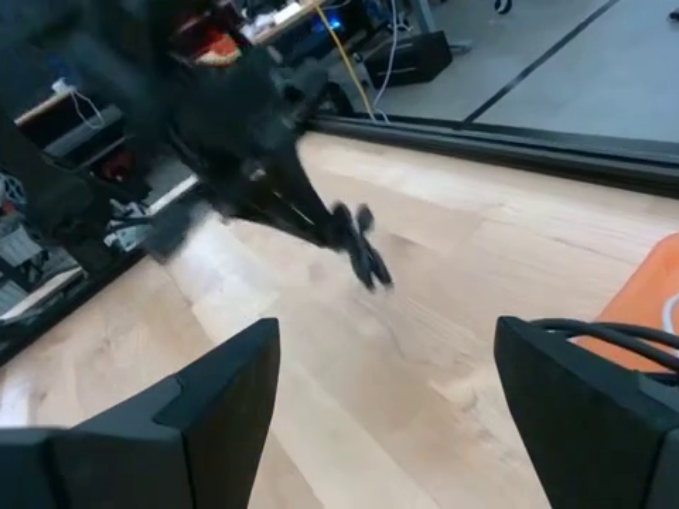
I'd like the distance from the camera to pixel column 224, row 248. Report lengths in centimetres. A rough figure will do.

57

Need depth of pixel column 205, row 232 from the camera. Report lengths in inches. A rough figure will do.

25

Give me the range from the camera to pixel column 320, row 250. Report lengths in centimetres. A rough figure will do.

46

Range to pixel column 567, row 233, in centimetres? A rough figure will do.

33

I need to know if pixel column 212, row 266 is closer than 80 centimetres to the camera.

yep

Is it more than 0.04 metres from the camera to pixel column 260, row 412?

yep

